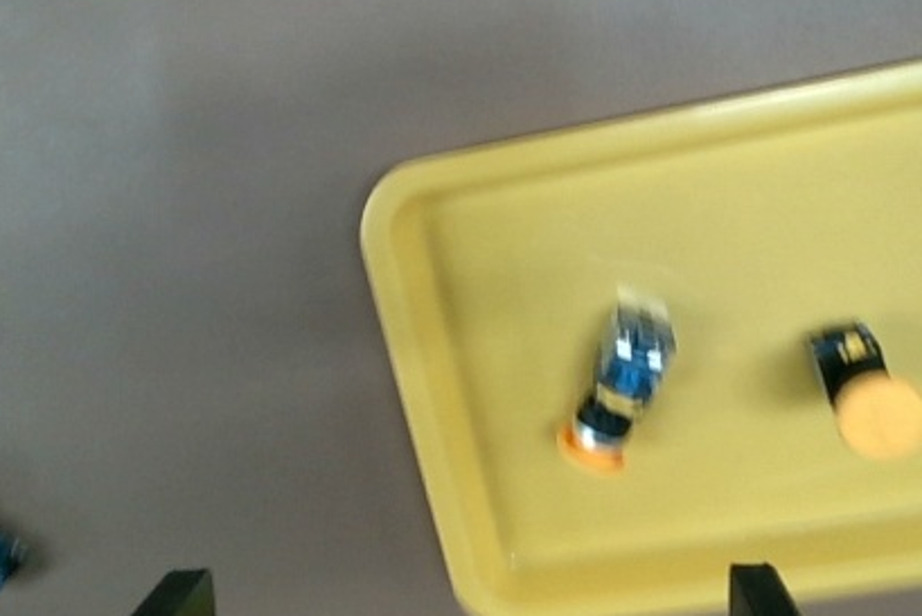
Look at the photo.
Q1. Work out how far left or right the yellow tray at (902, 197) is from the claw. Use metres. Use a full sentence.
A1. The left/right displacement of the yellow tray at (902, 197) relative to the tool tip is 0.194 m to the right.

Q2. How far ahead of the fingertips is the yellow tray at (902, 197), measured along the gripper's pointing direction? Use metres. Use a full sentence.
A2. The approach depth from the fingertips to the yellow tray at (902, 197) is about 0.266 m.

